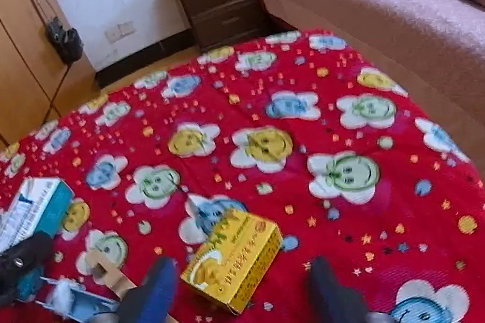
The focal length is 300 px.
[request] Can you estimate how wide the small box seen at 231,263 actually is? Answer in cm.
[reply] 3 cm
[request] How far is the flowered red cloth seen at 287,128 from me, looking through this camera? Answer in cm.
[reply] 19 cm
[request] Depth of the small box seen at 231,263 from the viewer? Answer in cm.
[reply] 12 cm
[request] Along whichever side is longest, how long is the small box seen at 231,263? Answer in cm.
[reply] 4 cm
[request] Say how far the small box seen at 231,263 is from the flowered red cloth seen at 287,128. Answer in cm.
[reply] 10 cm
